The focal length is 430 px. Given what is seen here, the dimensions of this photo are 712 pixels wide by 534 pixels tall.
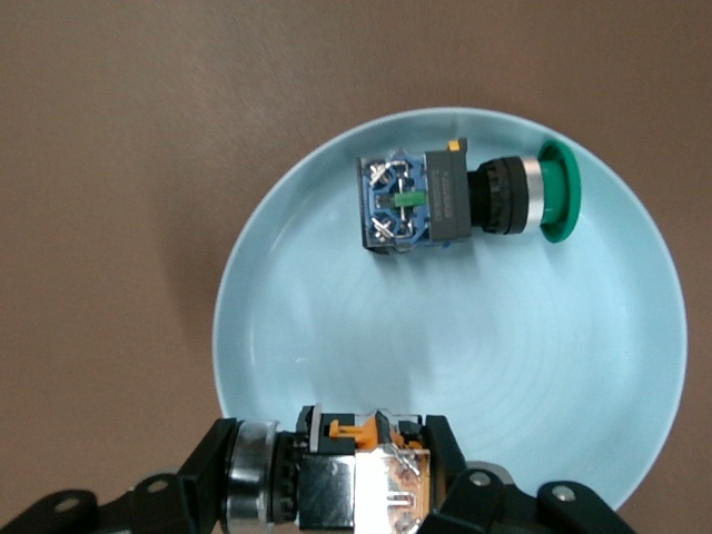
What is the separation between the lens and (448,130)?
0.558 feet

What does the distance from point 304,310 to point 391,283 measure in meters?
0.04

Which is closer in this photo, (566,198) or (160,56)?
(566,198)

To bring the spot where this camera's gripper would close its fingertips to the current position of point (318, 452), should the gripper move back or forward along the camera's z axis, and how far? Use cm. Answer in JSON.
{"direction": "back", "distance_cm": 3.4}

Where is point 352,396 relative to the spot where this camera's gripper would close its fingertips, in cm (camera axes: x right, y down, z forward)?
(0.7, -0.9, 2.0)

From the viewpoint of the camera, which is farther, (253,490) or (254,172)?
(254,172)

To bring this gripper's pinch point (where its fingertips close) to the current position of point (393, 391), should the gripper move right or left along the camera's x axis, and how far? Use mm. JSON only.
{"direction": "right", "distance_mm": 25}

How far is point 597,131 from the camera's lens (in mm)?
182

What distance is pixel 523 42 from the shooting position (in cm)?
18.1

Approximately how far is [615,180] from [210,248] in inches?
6.51

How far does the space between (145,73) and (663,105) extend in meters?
0.22

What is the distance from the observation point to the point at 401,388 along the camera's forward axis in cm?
18.5

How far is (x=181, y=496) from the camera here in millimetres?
108

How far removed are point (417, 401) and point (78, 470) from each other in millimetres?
154

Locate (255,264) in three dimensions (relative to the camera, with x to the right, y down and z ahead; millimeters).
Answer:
(-42, -3, 176)

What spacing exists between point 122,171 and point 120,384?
93mm

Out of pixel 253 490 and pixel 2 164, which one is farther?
pixel 2 164

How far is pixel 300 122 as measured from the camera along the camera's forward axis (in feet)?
0.60

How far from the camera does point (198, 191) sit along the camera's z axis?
18.5 cm

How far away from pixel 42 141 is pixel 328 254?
0.13 metres

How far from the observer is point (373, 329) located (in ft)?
0.60

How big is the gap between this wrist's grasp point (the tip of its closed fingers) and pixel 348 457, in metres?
0.04

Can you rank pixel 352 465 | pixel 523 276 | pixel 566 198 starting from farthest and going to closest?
pixel 523 276 → pixel 566 198 → pixel 352 465

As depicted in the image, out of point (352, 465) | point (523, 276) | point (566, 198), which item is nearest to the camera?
point (352, 465)

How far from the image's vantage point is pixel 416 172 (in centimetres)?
15.6

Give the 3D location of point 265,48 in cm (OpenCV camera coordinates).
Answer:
(-4.0, -9.5, 18.2)

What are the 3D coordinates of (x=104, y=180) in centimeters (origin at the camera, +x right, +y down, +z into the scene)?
(-11.1, -3.9, 18.5)
